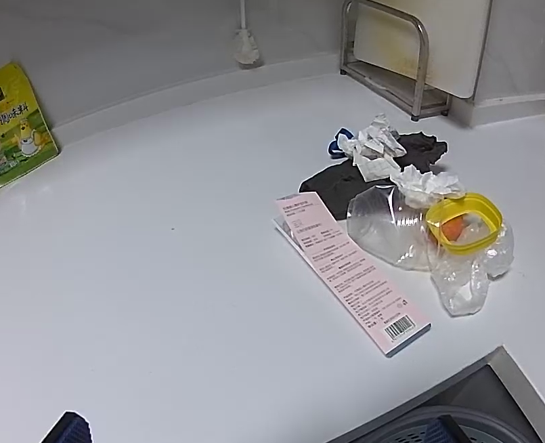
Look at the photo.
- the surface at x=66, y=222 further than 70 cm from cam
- No.
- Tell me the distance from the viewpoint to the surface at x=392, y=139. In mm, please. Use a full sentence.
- The surface at x=392, y=139 has a depth from the camera of 448 mm.
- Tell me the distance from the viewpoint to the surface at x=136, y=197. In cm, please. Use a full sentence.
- The distance from the camera to the surface at x=136, y=197 is 51.0 cm.
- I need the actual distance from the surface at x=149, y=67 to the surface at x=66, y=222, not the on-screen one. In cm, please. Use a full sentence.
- The surface at x=66, y=222 lies at a distance from the surface at x=149, y=67 of about 30.2 cm.
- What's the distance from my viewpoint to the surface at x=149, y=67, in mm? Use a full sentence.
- The depth of the surface at x=149, y=67 is 635 mm.
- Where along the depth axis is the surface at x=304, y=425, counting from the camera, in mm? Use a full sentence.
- Measured from the camera, the surface at x=304, y=425 is 290 mm away.
